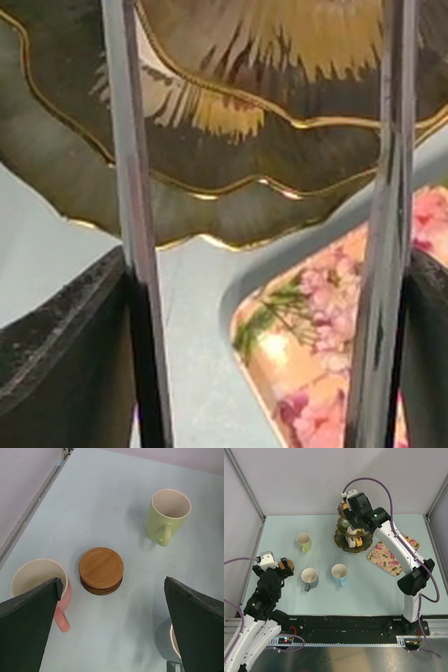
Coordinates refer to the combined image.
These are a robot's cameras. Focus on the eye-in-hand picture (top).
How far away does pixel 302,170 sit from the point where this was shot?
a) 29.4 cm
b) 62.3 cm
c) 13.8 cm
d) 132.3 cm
a) 29.4 cm
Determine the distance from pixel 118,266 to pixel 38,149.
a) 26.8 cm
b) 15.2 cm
a) 26.8 cm
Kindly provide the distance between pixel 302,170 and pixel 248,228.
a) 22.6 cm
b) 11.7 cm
b) 11.7 cm
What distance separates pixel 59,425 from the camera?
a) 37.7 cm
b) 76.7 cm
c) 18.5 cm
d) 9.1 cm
d) 9.1 cm
